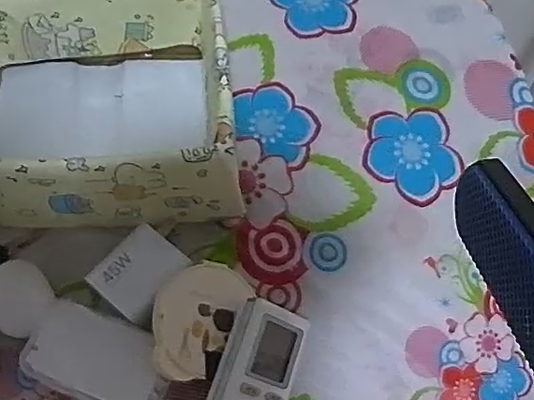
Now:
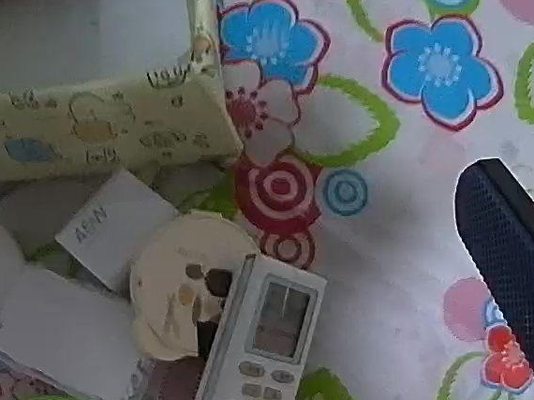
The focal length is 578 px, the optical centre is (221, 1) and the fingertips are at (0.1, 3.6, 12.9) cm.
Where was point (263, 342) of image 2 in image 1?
[259, 369]
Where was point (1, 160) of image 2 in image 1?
[41, 211]
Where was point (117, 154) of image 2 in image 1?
[141, 211]
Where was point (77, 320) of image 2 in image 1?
[104, 346]
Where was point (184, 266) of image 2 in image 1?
[197, 305]
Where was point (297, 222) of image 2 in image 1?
[287, 275]
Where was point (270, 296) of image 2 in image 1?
[266, 331]
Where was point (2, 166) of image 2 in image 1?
[41, 215]
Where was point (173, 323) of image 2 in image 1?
[187, 351]
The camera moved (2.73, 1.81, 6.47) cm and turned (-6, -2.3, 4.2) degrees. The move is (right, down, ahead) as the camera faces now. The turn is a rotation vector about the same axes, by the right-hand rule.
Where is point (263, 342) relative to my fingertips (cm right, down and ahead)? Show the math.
In image 1: (259, 369)
Lens distortion: too large to triangulate
Depth by eye ≈ 23.1 cm
Right of the camera ≈ 1.9 cm
Down from the camera ≈ 15.6 cm
From the fingertips = (right, down, depth) - fingertips = (1.9, 15.6, 23.1) - (0.1, 3.6, 12.9) = (1.8, 12.0, 10.2) cm
Between the fingers? no
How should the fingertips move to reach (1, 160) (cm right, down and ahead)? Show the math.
In image 1: (41, 211)
Lens distortion: large, but it has little effect on this depth
Corrected for the turn = (41, 211) rotated by (6, 2.3, -4.2) degrees = (84, 154)
Disparity in x = 84 - 1 = 83 px
Pixels from centre = 84 - 221 = -137 px
Depth = (focal length × move right - pixels from centre × move ahead) / disparity = (578 × 2.73 - (-137) × 6.47) / 83 = (1577.94 - (-886.39)) / 83 = 2464.33 / 83 = 29.7 cm
Right of the camera ≈ -12.3 cm
Down from the camera ≈ 8.9 cm
From the fingertips = (right, down, depth) - fingertips = (-12.3, 8.9, 29.7) - (0.1, 3.6, 12.9) = (-12.4, 5.3, 16.8) cm
Between the fingers? no
